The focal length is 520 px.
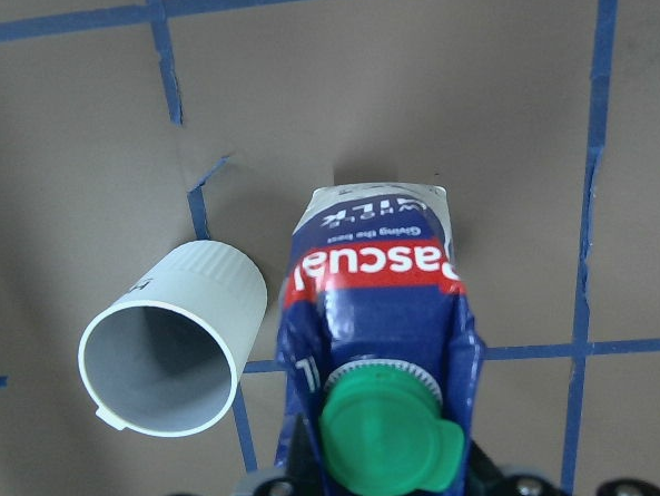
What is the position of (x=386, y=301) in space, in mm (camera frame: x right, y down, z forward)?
(15, 14, 137)

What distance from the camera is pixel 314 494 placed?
0.109m

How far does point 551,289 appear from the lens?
33.2cm

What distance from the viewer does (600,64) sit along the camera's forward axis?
282 millimetres

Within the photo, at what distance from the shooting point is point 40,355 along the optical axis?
1.259 feet

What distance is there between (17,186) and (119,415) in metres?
0.168

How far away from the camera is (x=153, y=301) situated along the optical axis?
0.251m

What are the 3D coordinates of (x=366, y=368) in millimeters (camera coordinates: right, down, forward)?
(9, 30, 130)

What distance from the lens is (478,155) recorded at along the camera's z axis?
306 millimetres

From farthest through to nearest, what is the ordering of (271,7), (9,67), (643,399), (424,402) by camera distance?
(643,399)
(9,67)
(271,7)
(424,402)

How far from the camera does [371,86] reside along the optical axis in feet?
0.974

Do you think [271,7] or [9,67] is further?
[9,67]

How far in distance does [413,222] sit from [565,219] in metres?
0.196

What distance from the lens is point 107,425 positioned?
1.322ft

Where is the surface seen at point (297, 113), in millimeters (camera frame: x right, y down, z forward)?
(-19, -79, 306)

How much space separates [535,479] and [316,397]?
5.4 cm

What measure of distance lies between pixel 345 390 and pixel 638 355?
0.300m

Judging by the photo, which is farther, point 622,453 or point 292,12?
point 622,453

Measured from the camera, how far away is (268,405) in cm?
38.5

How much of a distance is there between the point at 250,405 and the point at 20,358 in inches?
6.88

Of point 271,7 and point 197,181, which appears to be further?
point 197,181

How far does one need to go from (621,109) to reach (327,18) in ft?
0.566

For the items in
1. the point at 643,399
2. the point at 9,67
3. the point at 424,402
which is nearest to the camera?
the point at 424,402
